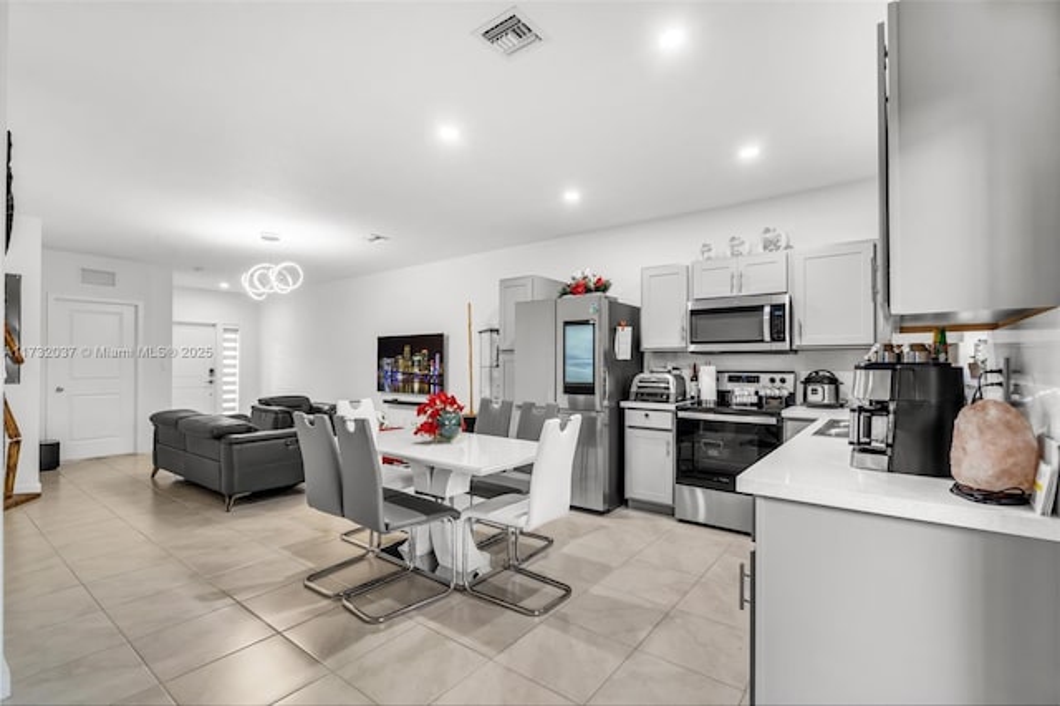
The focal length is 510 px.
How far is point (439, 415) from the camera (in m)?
3.232
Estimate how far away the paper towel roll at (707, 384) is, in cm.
435.5
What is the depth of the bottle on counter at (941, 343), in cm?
174.3
